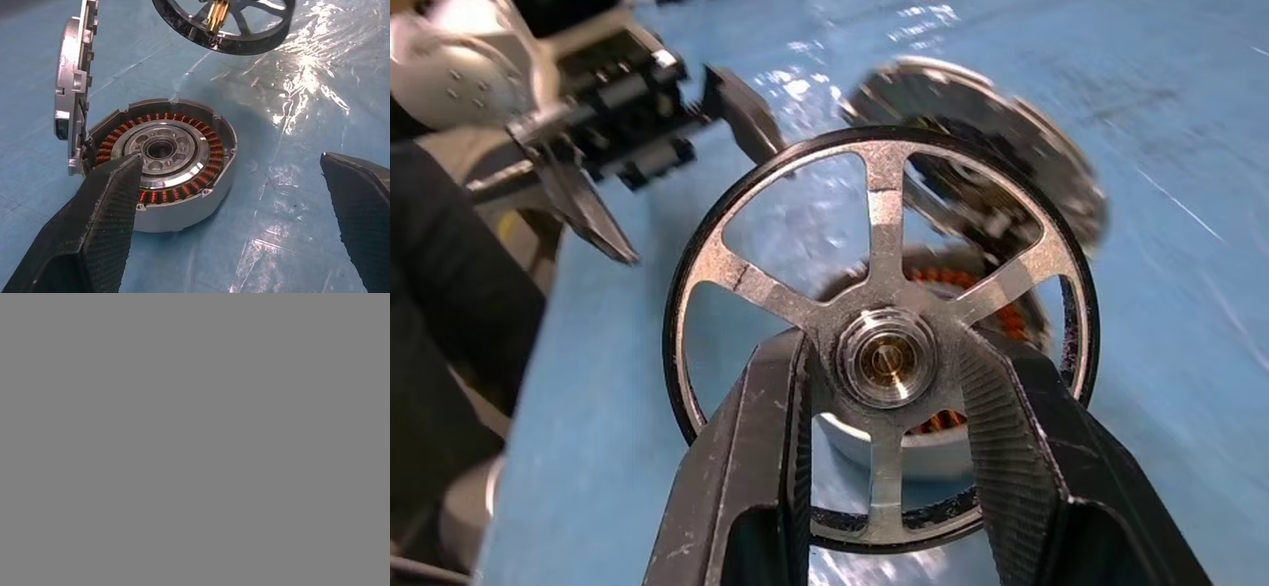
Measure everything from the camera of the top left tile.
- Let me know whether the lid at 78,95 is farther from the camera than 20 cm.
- No
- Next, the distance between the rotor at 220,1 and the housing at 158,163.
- approx 10.5 cm
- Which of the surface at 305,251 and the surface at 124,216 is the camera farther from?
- The surface at 305,251 is further away.
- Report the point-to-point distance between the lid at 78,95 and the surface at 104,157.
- I get 6.2 cm.
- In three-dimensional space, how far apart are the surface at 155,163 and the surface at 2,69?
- Looks like 25.2 cm.
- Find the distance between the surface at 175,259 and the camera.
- The camera is 15.9 cm from the surface at 175,259.
